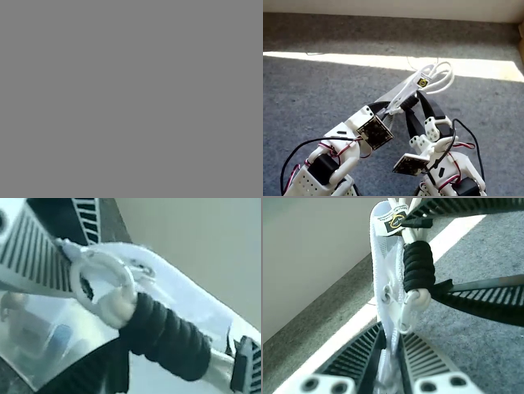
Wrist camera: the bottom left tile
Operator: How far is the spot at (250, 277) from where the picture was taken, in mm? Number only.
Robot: 480
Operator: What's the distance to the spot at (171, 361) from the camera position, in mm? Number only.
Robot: 116
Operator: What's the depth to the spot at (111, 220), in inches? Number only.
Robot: 20.9
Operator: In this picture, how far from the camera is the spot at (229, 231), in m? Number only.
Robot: 0.486
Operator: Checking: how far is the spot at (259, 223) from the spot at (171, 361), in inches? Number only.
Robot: 15.8
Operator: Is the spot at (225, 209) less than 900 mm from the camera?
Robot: yes
